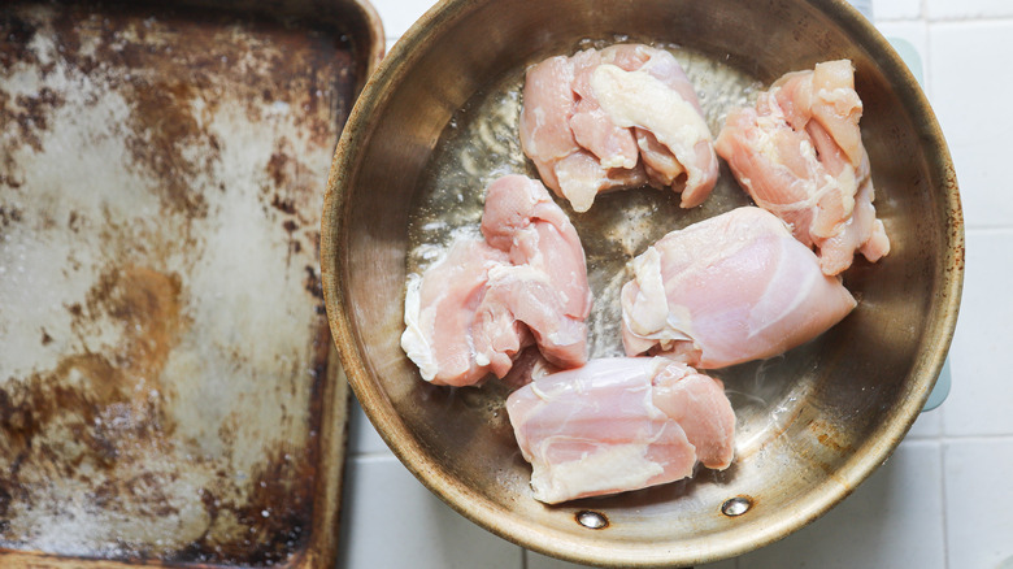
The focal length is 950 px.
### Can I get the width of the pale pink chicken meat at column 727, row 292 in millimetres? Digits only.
66

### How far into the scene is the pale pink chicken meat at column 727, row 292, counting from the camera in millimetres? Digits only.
420

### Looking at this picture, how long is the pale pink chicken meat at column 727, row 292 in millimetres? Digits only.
97

